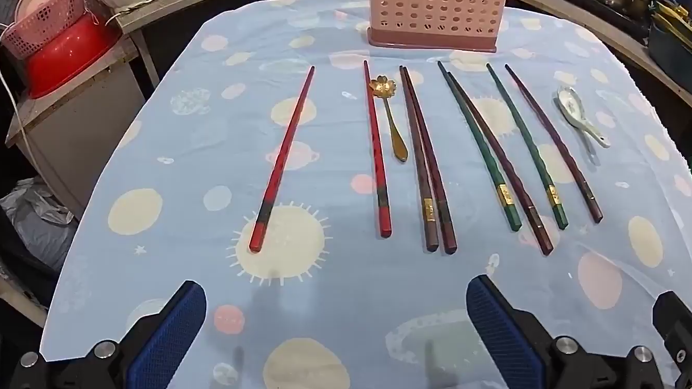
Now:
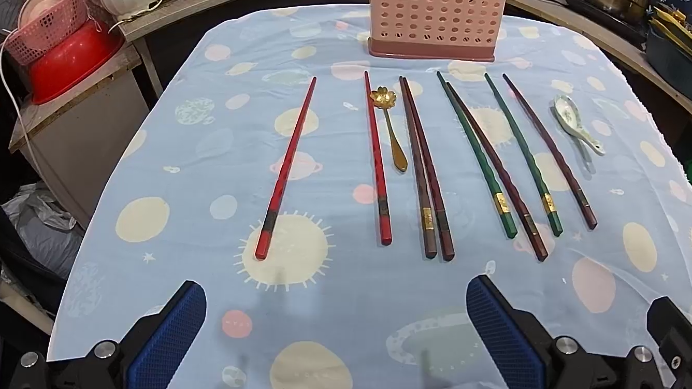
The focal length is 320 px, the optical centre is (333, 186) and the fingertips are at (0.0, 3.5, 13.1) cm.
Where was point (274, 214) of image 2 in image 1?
[270, 206]
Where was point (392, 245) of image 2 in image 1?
[392, 237]
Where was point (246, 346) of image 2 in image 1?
[239, 342]
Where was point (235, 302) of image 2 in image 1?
[228, 296]
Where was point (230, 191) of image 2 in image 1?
[224, 182]
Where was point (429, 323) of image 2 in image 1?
[431, 319]
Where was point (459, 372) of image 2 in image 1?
[463, 370]
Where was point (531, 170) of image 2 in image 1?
[535, 161]
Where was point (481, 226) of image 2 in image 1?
[485, 218]
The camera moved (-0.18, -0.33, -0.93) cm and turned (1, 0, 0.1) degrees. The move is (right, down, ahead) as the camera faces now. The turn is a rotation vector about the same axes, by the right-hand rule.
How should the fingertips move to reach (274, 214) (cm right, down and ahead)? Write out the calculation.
Match in image 1: (270, 206)
Lens distortion: small
Corrected for the turn = (270, 206) rotated by (-1, 0, -0.1) degrees = (270, 212)
Shift in x = 270 - 274 = -4 px, too small to triangulate
Depth by eye ≈ 24.5 cm
Right of the camera = (x - centre x) · depth / focal length = (274 - 333) · 24.5 / 320 = -4.5 cm
Down from the camera = (y - centre y) · depth / focal length = (214 - 186) · 24.5 / 320 = 2.1 cm
From the fingertips = (right, down, depth) - fingertips = (-4.5, 2.1, 24.5) - (0.0, 3.5, 13.1) = (-4.5, -1.4, 11.4) cm
Would closing now pinch that exact spot? no
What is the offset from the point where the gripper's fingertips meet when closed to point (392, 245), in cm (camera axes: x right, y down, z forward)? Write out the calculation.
Match in image 1: (392, 237)
Lens distortion: small
Corrected for the turn = (392, 237) rotated by (-1, 0, -0.1) degrees = (392, 243)
Shift in y = 243 - 245 = -2 px, too small to triangulate
Depth by eye ≈ 22.3 cm
Right of the camera = (x - centre x) · depth / focal length = (392 - 333) · 22.3 / 320 = 4.1 cm
Down from the camera = (y - centre y) · depth / focal length = (245 - 186) · 22.3 / 320 = 4.1 cm
From the fingertips = (right, down, depth) - fingertips = (4.1, 4.1, 22.3) - (0.0, 3.5, 13.1) = (4.1, 0.6, 9.2) cm
Would closing now pinch that exact spot? no
